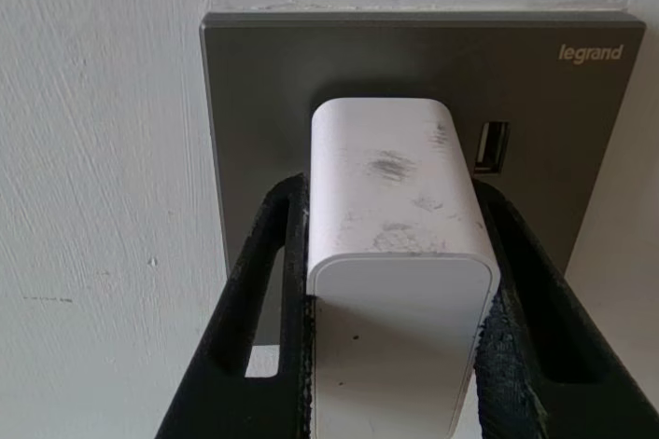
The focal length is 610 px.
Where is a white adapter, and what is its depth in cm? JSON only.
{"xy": [388, 177], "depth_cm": 10.6}
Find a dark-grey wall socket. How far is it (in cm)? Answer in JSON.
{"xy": [259, 86], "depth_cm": 12.2}
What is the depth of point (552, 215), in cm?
14.6
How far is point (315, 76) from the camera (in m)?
0.122
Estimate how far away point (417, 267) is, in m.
0.094
